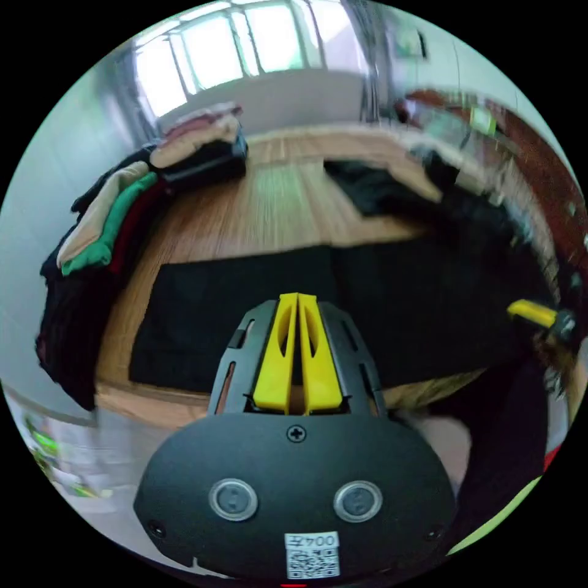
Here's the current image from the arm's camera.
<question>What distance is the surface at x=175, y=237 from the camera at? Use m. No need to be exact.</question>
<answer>0.46 metres</answer>
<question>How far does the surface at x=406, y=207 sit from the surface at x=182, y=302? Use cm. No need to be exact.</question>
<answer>58 centimetres</answer>
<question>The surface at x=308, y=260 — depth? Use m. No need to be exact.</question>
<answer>0.34 metres</answer>
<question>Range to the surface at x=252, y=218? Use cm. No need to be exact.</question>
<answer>44 centimetres</answer>
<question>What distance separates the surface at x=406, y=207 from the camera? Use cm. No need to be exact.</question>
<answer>35 centimetres</answer>
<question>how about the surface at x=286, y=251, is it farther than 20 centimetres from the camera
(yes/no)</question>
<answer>yes</answer>
